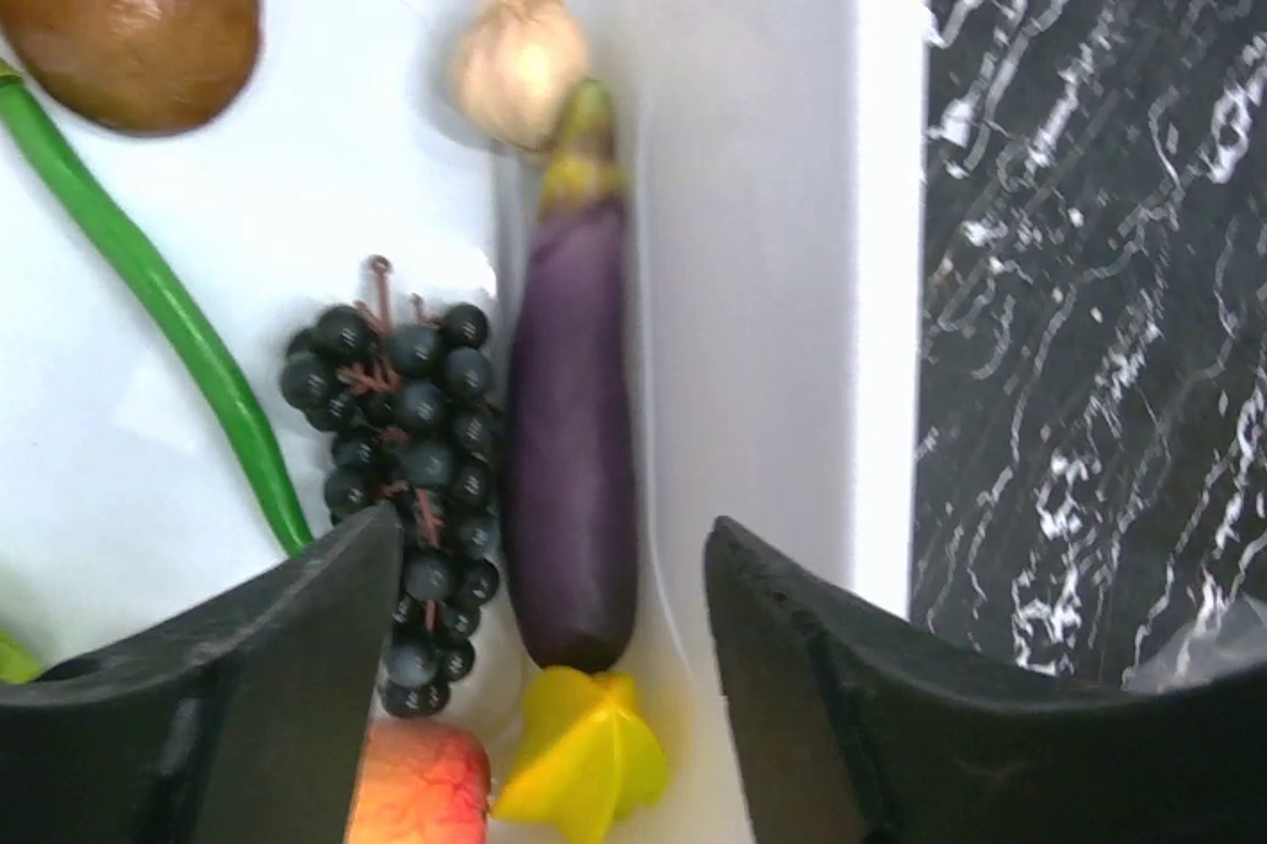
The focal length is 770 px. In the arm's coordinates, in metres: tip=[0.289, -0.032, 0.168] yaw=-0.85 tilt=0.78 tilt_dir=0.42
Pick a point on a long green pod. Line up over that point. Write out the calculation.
Long green pod: at (106, 223)
Going straight down, the gripper lands at: (460, 447)
Offset right in the picture ≈ -0.106 m
Offset up in the picture ≈ 0.072 m
Picture right, in the arm's axes = (cos(yaw), sin(yaw)) = (cos(-0.85), sin(-0.85)) = (0.660, -0.751)
Picture up, in the arm's axes = (-sin(yaw), cos(yaw)) = (0.751, 0.660)
Move = offset right × picture right + offset up × picture up = -0.106 × (0.660, -0.751) + 0.072 × (0.751, 0.660) = (-0.016, 0.127) m
Goal = tip + move = (0.289, -0.032) + (-0.016, 0.127) = (0.273, 0.095) m
Distance to move = √((-0.016)² + 0.127²) = 0.128 m
Lined up to begin with (within 0.02 m)? 0.128 ≥ 0.02, so no
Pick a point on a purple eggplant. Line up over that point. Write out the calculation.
Purple eggplant: at (568, 468)
Going straight down, the gripper lands at: (460, 447)
Offset right in the picture ≈ 0.036 m
Offset up in the picture ≈ -0.008 m
Picture right, in the arm's axes = (cos(yaw), sin(yaw)) = (cos(-0.85), sin(-0.85)) = (0.660, -0.751)
Picture up, in the arm's axes = (-sin(yaw), cos(yaw)) = (0.751, 0.660)
Move = offset right × picture right + offset up × picture up = 0.036 × (0.660, -0.751) + (-0.008) × (0.751, 0.660) = (0.018, -0.032) m
Goal = tip + move = (0.289, -0.032) + (0.018, -0.032) = (0.307, -0.064) m
Distance to move = √(0.018² + (-0.032)²) = 0.037 m
Lined up to begin with (within 0.02 m)? 0.037 ≥ 0.02, so no
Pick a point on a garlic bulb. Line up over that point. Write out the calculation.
Garlic bulb: at (521, 57)
Going straight down, the gripper lands at: (460, 447)
Offset right in the picture ≈ 0.020 m
Offset up in the picture ≈ 0.122 m
Picture right, in the arm's axes = (cos(yaw), sin(yaw)) = (cos(-0.85), sin(-0.85)) = (0.660, -0.751)
Picture up, in the arm's axes = (-sin(yaw), cos(yaw)) = (0.751, 0.660)
Move = offset right × picture right + offset up × picture up = 0.020 × (0.660, -0.751) + 0.122 × (0.751, 0.660) = (0.105, 0.066) m
Goal = tip + move = (0.289, -0.032) + (0.105, 0.066) = (0.394, 0.034) m
Distance to move = √(0.105² + 0.066²) = 0.124 m
Lined up to begin with (within 0.02 m)? 0.124 ≥ 0.02, so no
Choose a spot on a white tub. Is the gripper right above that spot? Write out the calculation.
White tub: at (33, 489)
Going straight down, the gripper lands at: (460, 447)
Offset right in the picture ≈ -0.138 m
Offset up in the picture ≈ -0.013 m
Picture right, in the arm's axes = (cos(yaw), sin(yaw)) = (cos(-0.85), sin(-0.85)) = (0.660, -0.751)
Picture up, in the arm's axes = (-sin(yaw), cos(yaw)) = (0.751, 0.660)
Move = offset right × picture right + offset up × picture up = -0.138 × (0.660, -0.751) + (-0.013) × (0.751, 0.660) = (-0.101, 0.095) m
Goal = tip + move = (0.289, -0.032) + (-0.101, 0.095) = (0.188, 0.063) m
Distance to move = √((-0.101)² + 0.095²) = 0.139 m
Lined up (within 0.02 m)? 0.139 ≥ 0.02, so no
